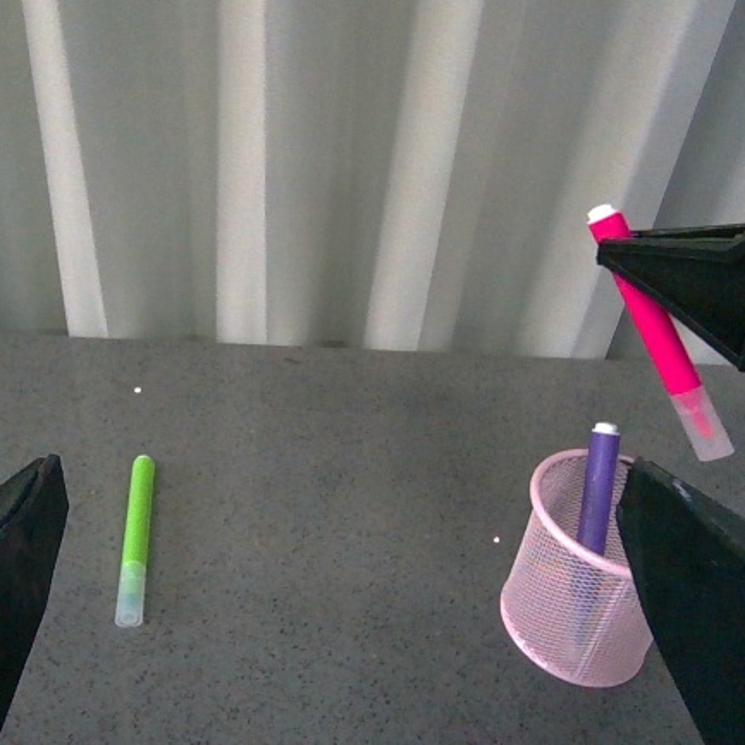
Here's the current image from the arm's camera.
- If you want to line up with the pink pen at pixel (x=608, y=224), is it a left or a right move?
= right
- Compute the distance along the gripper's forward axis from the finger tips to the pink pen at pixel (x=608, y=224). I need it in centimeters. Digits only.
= 20.3
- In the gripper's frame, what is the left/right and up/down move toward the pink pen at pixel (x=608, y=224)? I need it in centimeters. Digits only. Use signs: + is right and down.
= (13.6, 3.4)
